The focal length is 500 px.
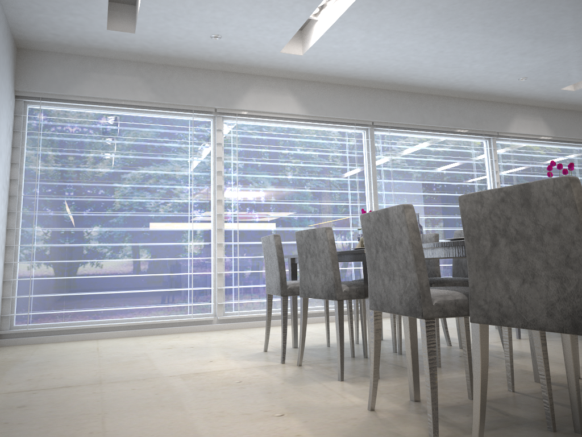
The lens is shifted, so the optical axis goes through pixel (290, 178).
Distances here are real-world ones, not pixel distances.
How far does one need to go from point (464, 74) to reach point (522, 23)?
1.15m

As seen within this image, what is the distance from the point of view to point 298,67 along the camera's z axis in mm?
5016

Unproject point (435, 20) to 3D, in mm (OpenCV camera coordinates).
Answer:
(1181, -1294, 4103)

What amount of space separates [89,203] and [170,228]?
75 centimetres

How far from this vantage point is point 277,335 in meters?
4.14

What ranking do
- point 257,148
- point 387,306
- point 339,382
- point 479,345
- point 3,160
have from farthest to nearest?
point 257,148, point 3,160, point 339,382, point 387,306, point 479,345

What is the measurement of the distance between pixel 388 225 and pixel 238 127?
3545 millimetres

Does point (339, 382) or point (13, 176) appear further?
point (13, 176)

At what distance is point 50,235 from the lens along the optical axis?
4.38 m

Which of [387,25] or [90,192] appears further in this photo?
[90,192]

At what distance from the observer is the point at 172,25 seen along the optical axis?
13.3 ft

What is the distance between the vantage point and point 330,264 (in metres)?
2.60

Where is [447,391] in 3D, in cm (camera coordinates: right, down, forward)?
(69, 93, 221)

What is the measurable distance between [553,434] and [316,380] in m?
1.14

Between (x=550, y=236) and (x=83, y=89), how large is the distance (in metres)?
4.23

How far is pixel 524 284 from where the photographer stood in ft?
4.36

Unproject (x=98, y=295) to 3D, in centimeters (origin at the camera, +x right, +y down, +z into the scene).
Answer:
(-170, 103, 443)

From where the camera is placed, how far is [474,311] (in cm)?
148

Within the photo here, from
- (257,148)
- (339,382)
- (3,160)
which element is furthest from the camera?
(257,148)

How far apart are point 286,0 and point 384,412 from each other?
2887 millimetres

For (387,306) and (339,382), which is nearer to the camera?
(387,306)

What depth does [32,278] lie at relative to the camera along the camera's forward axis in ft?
13.8

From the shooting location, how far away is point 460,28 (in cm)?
426
